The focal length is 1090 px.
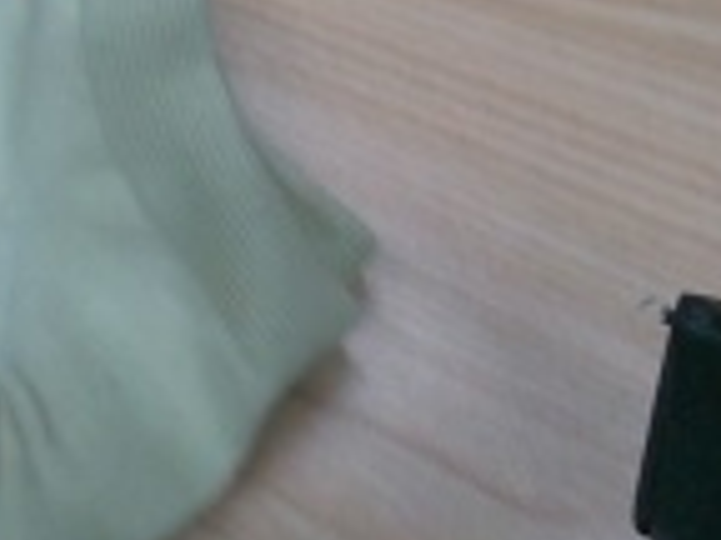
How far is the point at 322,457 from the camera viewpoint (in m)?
0.151

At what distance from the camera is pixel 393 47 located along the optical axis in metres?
0.183

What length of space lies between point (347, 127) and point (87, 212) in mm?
44

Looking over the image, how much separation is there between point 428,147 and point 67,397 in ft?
0.223

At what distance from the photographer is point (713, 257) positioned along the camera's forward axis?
17.1 cm

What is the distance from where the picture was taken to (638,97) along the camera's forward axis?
0.599 feet

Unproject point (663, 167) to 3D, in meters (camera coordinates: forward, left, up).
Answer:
(0.177, -0.044, 0.015)

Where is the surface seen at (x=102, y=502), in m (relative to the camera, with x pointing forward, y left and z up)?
(0.144, 0.035, -0.032)

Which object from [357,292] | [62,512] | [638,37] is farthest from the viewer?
[638,37]

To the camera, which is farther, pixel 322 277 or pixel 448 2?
pixel 448 2

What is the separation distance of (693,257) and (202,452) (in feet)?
0.251

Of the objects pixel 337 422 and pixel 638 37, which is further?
pixel 638 37

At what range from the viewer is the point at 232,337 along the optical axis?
0.155 metres

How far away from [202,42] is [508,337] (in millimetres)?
63

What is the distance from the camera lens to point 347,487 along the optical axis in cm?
14.9

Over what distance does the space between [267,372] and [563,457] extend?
0.134 ft

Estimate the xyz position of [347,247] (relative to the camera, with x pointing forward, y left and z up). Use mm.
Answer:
(164, 2, 3)

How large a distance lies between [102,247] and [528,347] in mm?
62

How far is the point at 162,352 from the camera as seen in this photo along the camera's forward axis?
153 mm

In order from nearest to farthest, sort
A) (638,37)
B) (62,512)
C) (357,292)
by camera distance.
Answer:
(62,512)
(357,292)
(638,37)

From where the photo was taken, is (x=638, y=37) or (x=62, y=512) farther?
(x=638, y=37)

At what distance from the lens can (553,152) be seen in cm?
17.7

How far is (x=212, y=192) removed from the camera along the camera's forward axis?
15.9 centimetres
